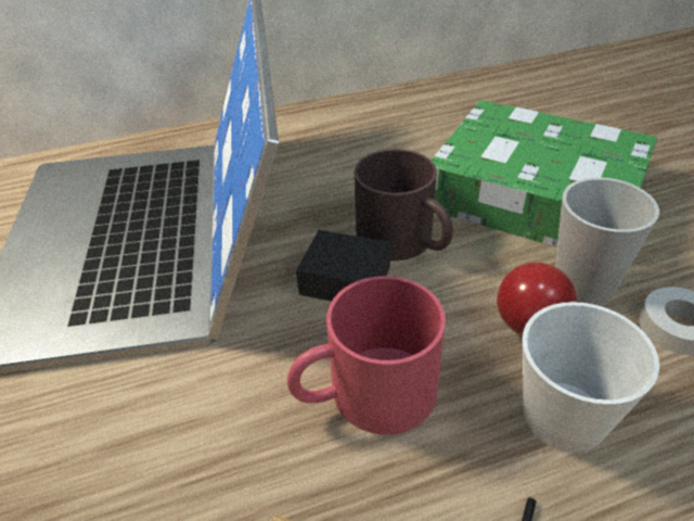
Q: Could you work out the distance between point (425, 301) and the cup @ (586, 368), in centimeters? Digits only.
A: 14.1
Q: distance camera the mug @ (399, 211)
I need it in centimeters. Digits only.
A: 57.0
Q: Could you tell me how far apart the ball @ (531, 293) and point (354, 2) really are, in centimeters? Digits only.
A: 52.0
